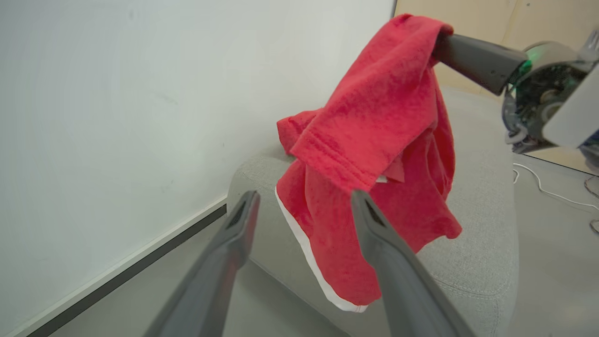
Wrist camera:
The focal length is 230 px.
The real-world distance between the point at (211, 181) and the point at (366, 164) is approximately 68 centimeters.
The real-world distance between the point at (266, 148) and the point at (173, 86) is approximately 26 centimeters.
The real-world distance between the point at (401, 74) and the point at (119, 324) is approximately 75 centimeters.
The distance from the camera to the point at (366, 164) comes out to 14 centimeters.
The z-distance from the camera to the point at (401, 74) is 15 centimeters.
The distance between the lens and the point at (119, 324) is 52 centimeters.
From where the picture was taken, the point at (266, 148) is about 55 centimeters away.
